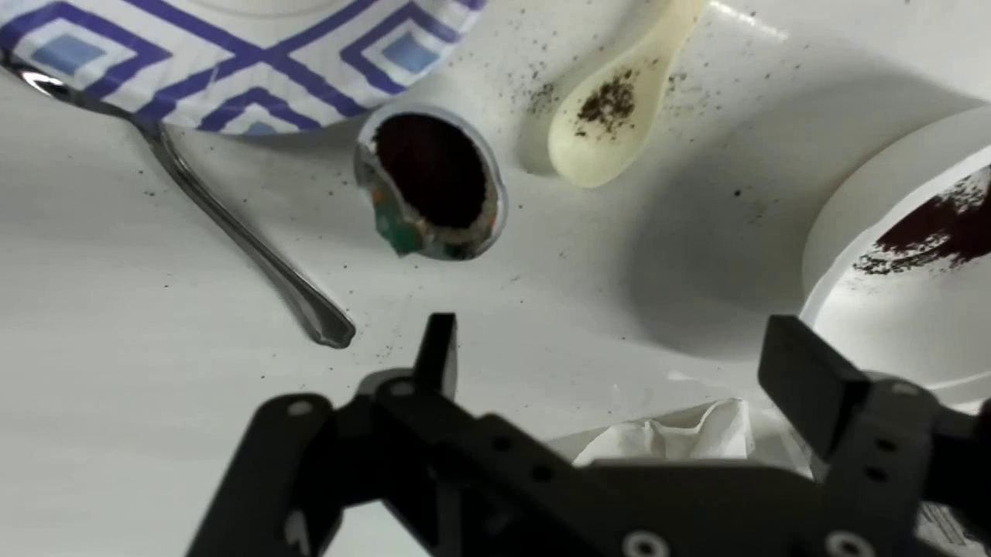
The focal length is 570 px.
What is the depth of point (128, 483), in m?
0.345
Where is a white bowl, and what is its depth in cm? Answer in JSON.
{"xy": [903, 319], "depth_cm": 26.9}
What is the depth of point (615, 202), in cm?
23.2
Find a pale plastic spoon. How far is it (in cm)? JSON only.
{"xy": [593, 148], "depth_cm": 20.9}
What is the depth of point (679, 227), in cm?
24.3
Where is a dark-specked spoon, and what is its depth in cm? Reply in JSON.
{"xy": [325, 322], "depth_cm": 26.3}
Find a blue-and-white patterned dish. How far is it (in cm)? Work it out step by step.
Location: (228, 66)
Edges: (39, 67), (433, 67)
Size in the image = 433 − 39 = 394 px
Actual size ≈ 10.0 cm
Distance from the camera = focal length × actual size / size in the image = 570 × 10.0 / 394 = 14.5 cm
